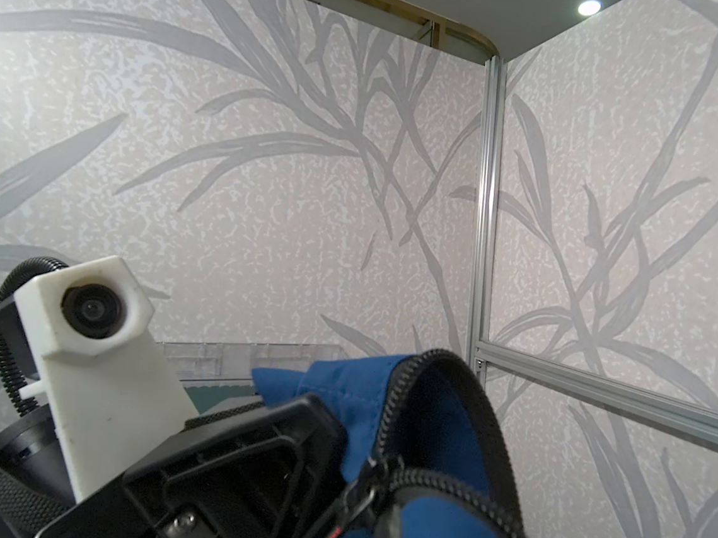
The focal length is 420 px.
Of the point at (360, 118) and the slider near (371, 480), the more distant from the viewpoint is the point at (360, 118).
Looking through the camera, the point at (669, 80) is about 21.8 inches away.
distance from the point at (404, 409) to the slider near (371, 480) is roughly 0.7 inches
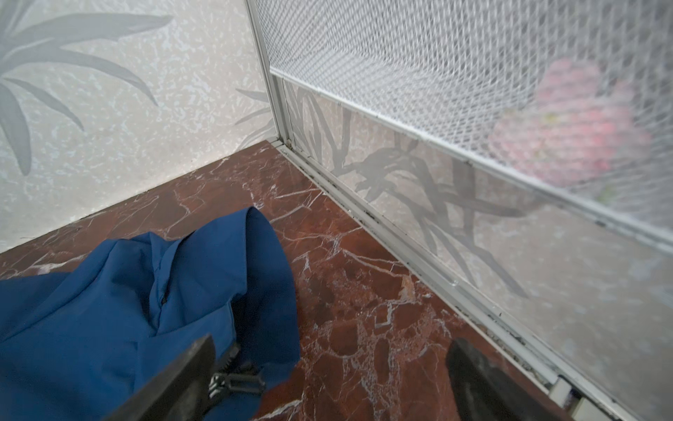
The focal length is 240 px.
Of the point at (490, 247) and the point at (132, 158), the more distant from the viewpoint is the point at (132, 158).
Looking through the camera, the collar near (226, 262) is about 10.0 inches away.
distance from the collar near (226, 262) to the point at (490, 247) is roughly 12.1 inches
